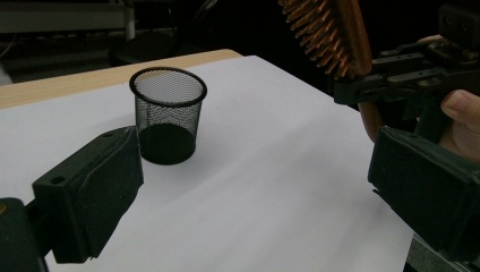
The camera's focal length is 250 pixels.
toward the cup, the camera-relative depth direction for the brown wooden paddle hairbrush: farther
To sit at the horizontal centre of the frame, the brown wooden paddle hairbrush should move left.
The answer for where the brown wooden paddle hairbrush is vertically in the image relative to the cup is up.
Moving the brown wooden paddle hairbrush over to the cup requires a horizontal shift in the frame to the left.
